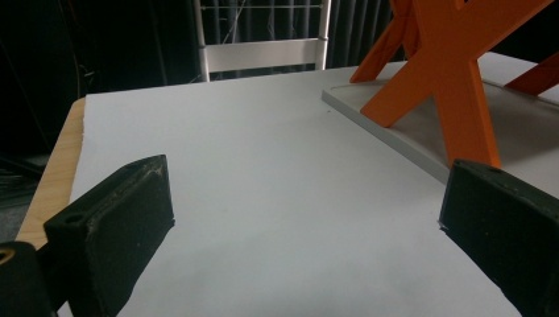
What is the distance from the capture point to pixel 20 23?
0.96 m

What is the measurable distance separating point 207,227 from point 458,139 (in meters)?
0.18

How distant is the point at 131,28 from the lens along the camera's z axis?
1.34 metres

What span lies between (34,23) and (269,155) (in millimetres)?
1198

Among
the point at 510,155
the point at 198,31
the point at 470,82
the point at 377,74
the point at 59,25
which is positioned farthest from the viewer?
the point at 198,31

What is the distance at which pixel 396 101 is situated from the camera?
24.1 cm

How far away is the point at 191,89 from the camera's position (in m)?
0.37

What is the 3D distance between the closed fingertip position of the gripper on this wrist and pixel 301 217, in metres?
0.07

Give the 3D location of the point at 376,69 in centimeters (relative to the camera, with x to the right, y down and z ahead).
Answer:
(12.5, -11.6, 37.0)

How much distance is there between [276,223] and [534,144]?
0.809 ft

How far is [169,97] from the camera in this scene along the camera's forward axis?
346 millimetres

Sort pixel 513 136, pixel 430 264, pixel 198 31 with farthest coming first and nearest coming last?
pixel 198 31 > pixel 513 136 > pixel 430 264

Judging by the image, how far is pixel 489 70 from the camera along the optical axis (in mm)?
466

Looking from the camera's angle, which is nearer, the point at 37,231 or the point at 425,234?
the point at 425,234

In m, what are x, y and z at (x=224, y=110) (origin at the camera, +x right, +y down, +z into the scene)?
(-0.061, -0.054, 0.317)

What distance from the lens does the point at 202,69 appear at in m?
1.56

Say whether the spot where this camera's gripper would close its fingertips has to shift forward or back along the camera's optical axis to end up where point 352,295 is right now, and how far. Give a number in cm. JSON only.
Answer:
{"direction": "forward", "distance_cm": 2.6}

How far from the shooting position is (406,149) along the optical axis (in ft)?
0.79

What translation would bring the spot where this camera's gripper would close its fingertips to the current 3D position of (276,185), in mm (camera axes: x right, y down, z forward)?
(-12, 12, 95)

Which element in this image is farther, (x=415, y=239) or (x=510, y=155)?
(x=510, y=155)

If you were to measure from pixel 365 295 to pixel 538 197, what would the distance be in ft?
0.30

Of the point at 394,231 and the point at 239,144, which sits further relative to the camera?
the point at 239,144

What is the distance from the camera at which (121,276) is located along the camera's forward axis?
6.7 cm

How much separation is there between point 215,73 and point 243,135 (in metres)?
1.61

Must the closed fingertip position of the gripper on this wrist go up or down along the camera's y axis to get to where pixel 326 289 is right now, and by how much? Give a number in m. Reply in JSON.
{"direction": "down", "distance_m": 0.057}

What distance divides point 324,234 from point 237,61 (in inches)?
62.28

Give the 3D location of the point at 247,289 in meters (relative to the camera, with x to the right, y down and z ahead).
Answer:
(-0.016, 0.065, 0.141)
